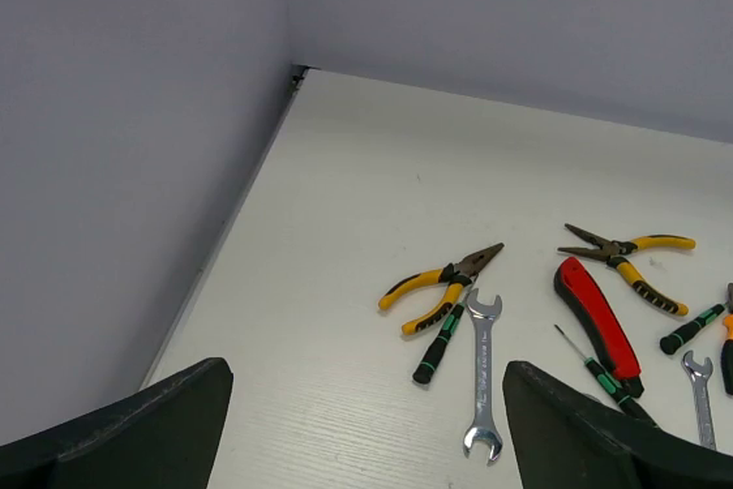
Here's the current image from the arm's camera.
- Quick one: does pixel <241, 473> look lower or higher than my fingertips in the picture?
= lower
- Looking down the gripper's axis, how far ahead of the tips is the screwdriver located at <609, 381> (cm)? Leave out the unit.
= 17.1
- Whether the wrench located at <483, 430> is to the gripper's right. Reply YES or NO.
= YES
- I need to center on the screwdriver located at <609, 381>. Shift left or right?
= right
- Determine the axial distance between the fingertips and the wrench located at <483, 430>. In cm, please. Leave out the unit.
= 12.4
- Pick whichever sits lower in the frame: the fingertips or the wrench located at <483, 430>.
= the wrench located at <483, 430>
